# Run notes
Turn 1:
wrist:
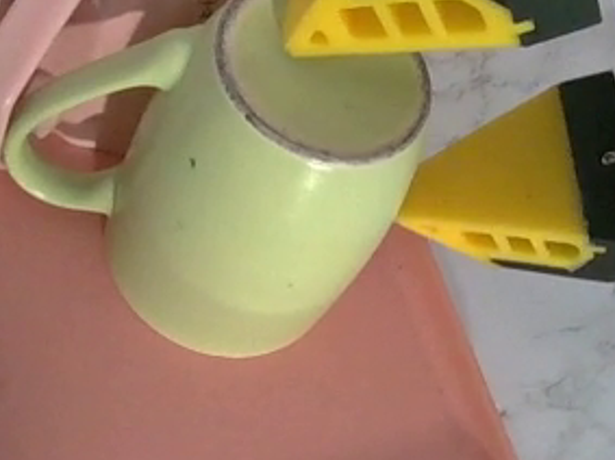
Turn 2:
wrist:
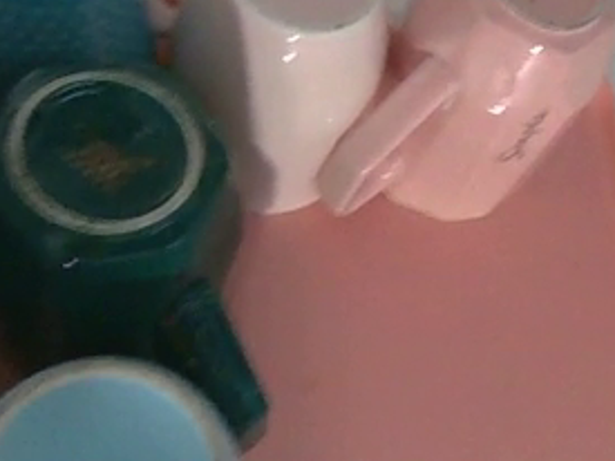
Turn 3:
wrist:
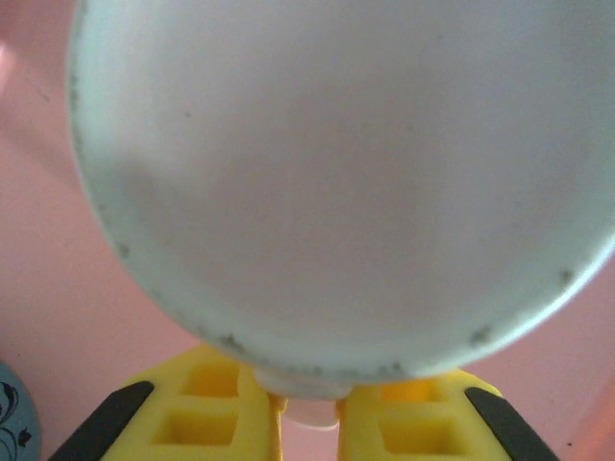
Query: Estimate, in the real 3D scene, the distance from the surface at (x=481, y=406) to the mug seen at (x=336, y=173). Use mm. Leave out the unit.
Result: 44
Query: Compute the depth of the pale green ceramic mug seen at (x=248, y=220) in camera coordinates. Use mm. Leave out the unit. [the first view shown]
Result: 219
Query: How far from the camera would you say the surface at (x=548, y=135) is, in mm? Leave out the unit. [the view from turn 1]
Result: 253
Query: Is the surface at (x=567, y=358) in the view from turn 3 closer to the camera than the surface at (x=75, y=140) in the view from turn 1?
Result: Yes
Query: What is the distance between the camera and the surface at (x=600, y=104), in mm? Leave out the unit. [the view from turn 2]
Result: 414
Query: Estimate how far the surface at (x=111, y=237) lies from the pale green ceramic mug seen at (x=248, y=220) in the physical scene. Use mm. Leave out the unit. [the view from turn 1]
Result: 69
